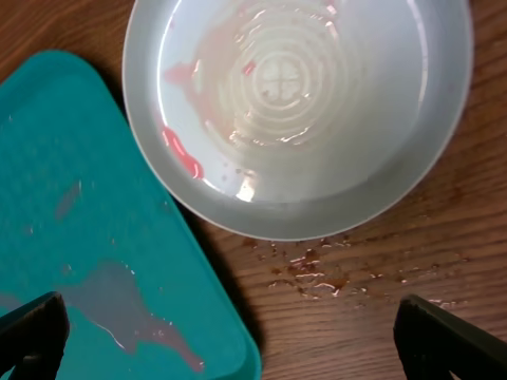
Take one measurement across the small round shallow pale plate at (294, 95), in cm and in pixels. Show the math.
Physical size ≈ 17.8 cm
Edge pixels: (130, 119), (457, 119)
Size in the image = 457 − 130 = 327 px
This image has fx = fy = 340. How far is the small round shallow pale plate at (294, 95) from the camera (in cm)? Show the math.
Depth = focal length × physical size / size in the image = 340 × 17.8 / 327 = 18.5 cm
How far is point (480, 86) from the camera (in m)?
0.18
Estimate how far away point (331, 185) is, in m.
0.21
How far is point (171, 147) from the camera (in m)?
0.22
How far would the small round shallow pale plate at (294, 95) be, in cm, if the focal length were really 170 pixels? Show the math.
Depth = focal length × physical size / size in the image = 170 × 17.8 / 327 = 9.3 cm
